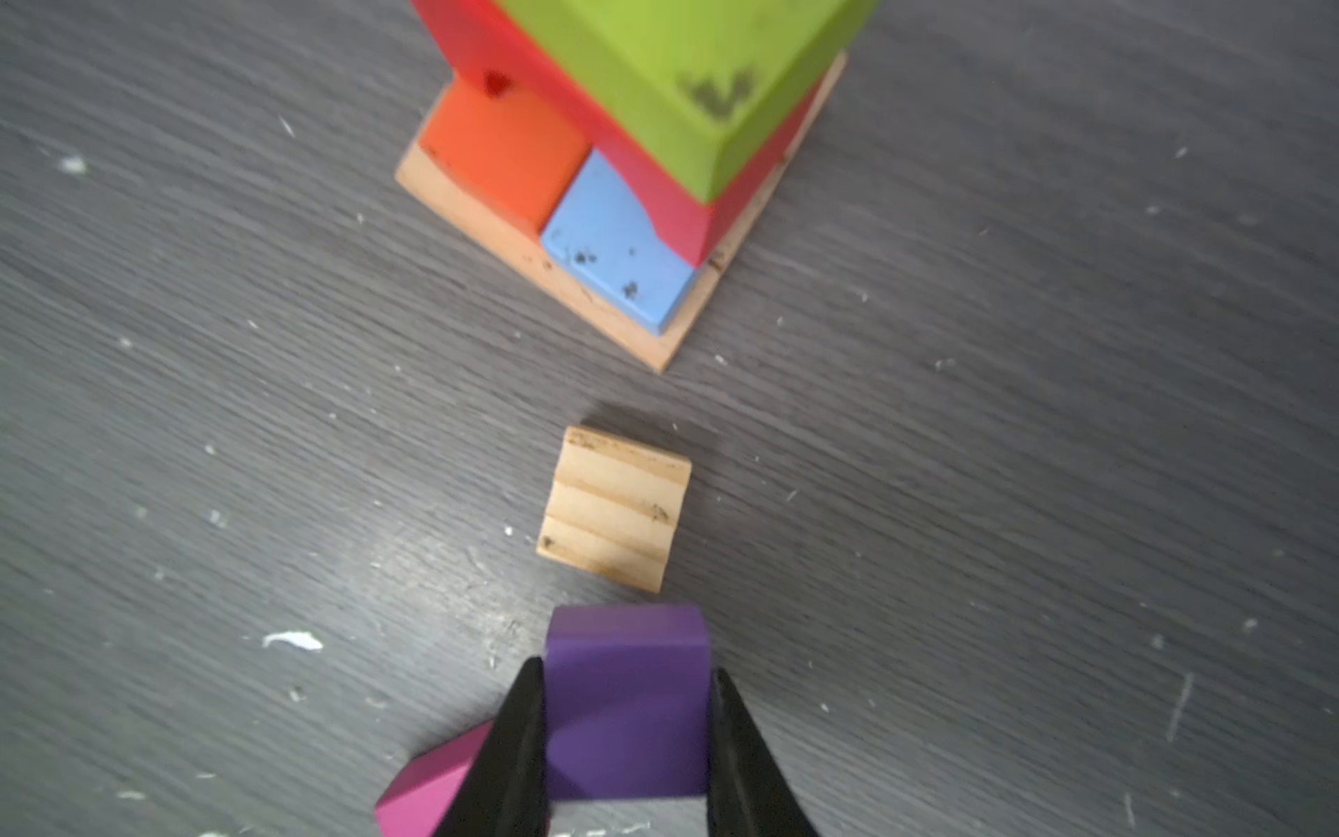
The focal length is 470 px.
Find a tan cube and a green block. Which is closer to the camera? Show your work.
Tan cube: pixel (614, 508), depth ≈ 10.7 cm
Green block: pixel (674, 79), depth ≈ 4.6 cm
Compare the depths: 4.6 < 10.7
Closer to the camera: green block
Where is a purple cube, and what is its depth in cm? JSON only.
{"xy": [626, 724], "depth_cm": 8.5}
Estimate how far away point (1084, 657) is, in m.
0.115
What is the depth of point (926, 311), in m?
0.116
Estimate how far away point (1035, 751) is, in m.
0.116
